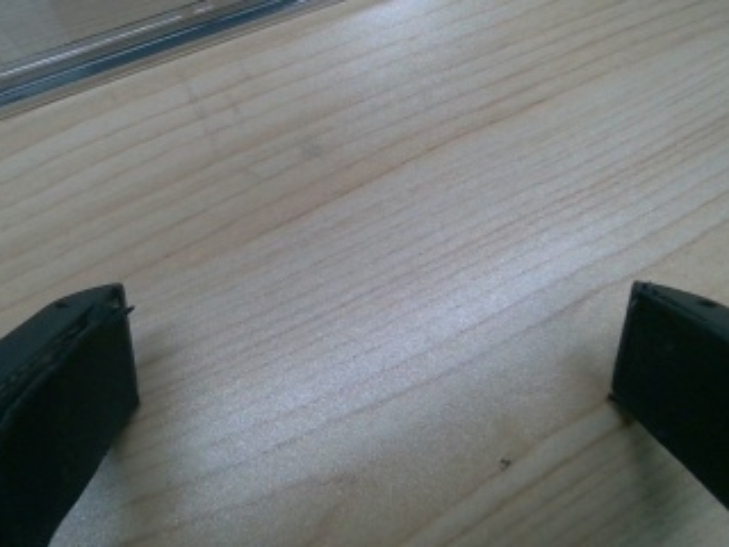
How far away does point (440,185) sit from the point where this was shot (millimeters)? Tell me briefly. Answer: About 121 mm.
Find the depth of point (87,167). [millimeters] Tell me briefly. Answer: I'd estimate 118 mm.
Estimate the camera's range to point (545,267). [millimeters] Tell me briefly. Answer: I'd say 113 mm.
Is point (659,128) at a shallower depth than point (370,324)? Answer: nope
